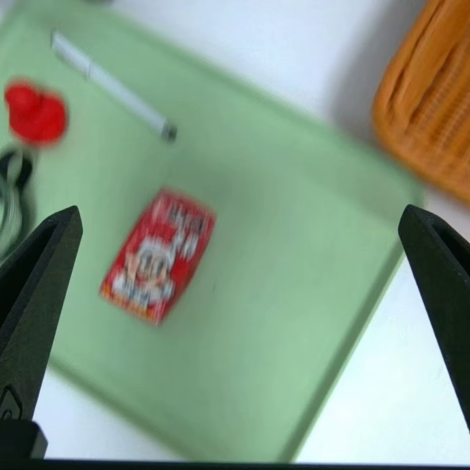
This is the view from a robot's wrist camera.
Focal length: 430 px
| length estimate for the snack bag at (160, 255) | 90mm |
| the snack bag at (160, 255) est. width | 53mm |
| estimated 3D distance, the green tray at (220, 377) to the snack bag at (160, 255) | 100mm |
